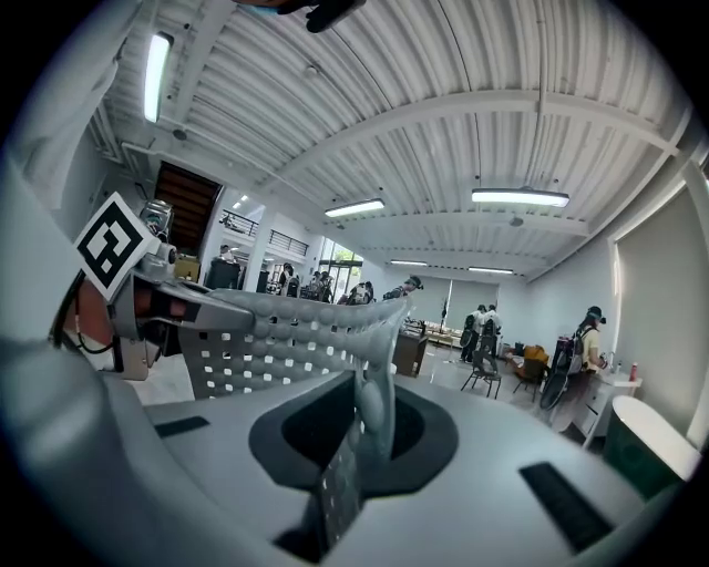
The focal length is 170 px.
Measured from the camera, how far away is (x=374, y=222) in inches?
135.26

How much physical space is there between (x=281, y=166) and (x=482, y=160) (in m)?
2.776

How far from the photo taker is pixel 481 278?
4096 millimetres

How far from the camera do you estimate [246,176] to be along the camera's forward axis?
2.385 m

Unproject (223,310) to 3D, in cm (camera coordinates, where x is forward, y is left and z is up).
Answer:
(12.6, 11.7, -1.9)

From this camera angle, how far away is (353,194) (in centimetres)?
270.5

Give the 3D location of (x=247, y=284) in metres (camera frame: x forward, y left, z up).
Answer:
(2.934, 2.089, 0.094)

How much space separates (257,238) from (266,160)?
4.916 ft

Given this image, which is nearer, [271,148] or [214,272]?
[271,148]

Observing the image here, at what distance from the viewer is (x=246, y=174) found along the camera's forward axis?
2329mm

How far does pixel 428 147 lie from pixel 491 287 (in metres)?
4.318

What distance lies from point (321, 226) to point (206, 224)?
2620mm

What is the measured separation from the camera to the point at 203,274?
2412mm

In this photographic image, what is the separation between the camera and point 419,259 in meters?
4.564

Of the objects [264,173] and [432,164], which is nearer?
[432,164]

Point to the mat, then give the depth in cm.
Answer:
(277, 339), 17.1 cm

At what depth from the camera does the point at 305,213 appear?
3699 millimetres

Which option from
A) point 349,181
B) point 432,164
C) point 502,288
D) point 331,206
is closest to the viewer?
point 432,164
